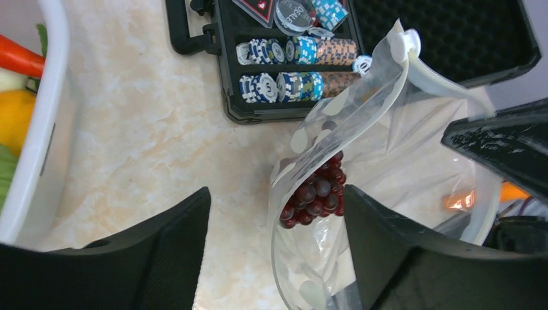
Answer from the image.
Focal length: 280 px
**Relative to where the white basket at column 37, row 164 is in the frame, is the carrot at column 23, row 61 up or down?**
up

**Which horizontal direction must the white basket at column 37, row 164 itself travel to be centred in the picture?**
right

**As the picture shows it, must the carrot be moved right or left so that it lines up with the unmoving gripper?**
right

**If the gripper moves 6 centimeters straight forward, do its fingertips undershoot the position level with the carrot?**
yep

